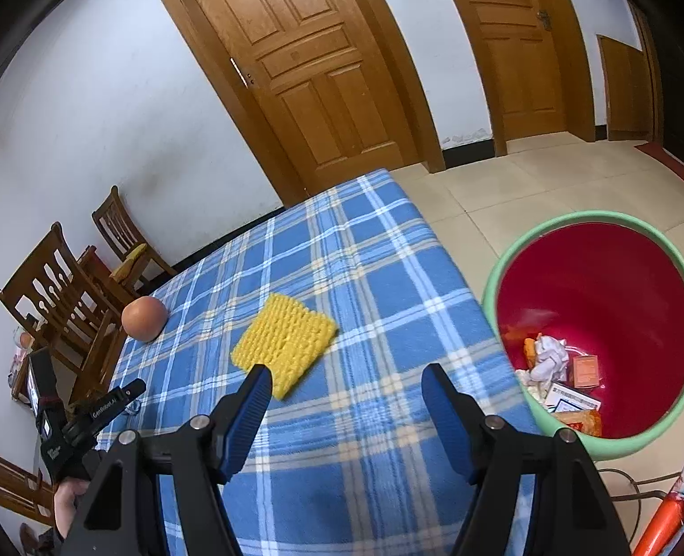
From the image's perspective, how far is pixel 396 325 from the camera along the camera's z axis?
0.639 ft

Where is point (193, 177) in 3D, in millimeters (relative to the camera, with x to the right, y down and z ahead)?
(-884, -617, 1384)

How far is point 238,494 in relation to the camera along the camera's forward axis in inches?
5.57

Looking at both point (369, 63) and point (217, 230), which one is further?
point (217, 230)

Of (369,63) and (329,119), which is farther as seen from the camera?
(329,119)

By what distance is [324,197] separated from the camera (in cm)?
39.1

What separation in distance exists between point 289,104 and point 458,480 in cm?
174.5

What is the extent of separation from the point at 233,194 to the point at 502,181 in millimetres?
1515

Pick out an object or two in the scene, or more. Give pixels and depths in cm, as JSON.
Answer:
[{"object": "trash bin", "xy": [501, 274], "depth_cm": 22.4}]

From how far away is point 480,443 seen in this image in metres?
0.063

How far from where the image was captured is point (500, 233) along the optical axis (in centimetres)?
95.9

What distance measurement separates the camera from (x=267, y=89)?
1.291 meters

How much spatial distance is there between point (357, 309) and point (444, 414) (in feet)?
0.462

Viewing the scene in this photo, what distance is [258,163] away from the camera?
4.578ft

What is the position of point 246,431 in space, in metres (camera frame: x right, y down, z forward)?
(-0.033, 0.052, 0.080)

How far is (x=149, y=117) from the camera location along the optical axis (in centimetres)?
107.5

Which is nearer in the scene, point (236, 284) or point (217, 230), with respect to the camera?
point (236, 284)

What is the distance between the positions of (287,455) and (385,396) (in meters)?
0.079
